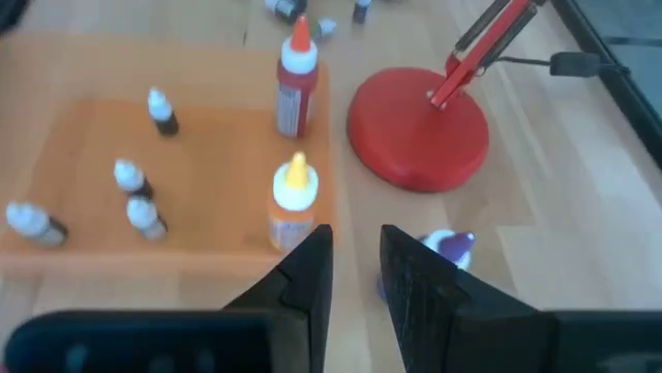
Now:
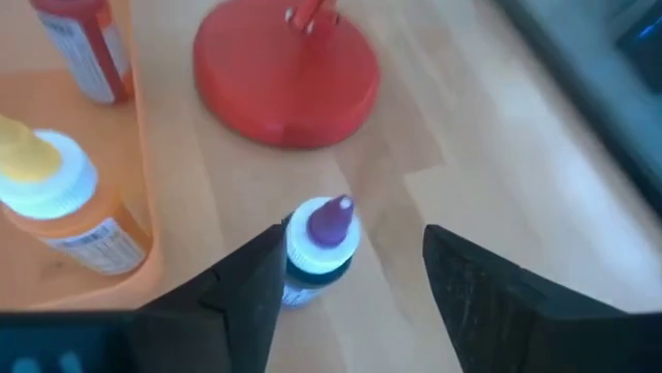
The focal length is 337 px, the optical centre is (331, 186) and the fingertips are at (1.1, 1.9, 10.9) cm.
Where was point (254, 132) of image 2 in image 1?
[386, 173]
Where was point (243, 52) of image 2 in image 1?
[388, 115]
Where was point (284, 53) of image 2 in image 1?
[418, 119]
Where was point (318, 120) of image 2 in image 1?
[435, 172]
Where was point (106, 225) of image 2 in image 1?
[308, 222]
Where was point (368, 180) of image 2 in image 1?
[466, 225]
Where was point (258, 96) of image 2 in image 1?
[394, 149]
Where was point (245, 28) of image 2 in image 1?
[391, 97]
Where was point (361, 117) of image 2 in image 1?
[469, 174]
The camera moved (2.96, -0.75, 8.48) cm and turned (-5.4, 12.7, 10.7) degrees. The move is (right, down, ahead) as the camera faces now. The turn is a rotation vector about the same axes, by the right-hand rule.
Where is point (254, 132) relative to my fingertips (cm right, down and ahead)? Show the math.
In image 1: (386, 173)
Lens distortion: small
With the camera's turn undone = (386, 173) rotated by (5.4, -12.7, -10.7) degrees = (305, 138)
Shift in x = 305 - 254 = 51 px
Pixels from centre = 305 - 331 = -26 px
Depth = (focal length × move right - pixels from centre × move ahead) / shift = (337 × 2.96 - (-26) × 8.48) / 51 = (997.52 - (-220.48)) / 51 = 1218 / 51 = 23.9 cm
Right of the camera = (x - centre x) × depth / focal length = (254 - 331) × 23.9 / 337 = -5.5 cm
Down from the camera = (y - centre y) × depth / focal length = (132 - 186) × 23.9 / 337 = -3.8 cm
Offset = (right, down, depth) - fingertips = (-5.5, -3.8, 23.9) - (1.1, 1.9, 10.9) = (-6.6, -5.7, 13.0) cm
Between the fingers? no
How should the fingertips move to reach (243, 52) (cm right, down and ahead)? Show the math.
In image 1: (388, 115)
Lens distortion: small
With the camera's turn undone = (388, 115) rotated by (5.4, -12.7, -10.7) degrees = (296, 79)
Shift in x = 296 - 243 = 53 px
Pixels from centre = 296 - 331 = -35 px
Depth = (focal length × move right - pixels from centre × move ahead) / shift = (337 × 2.96 - (-35) × 8.48) / 53 = (997.52 - (-296.8)) / 53 = 1294.32 / 53 = 24.4 cm
Right of the camera = (x - centre x) × depth / focal length = (243 - 331) × 24.4 / 337 = -6.4 cm
Down from the camera = (y - centre y) × depth / focal length = (52 - 186) × 24.4 / 337 = -9.7 cm
Offset = (right, down, depth) - fingertips = (-6.4, -9.7, 24.4) - (1.1, 1.9, 10.9) = (-7.5, -11.6, 13.5) cm
Between the fingers? no
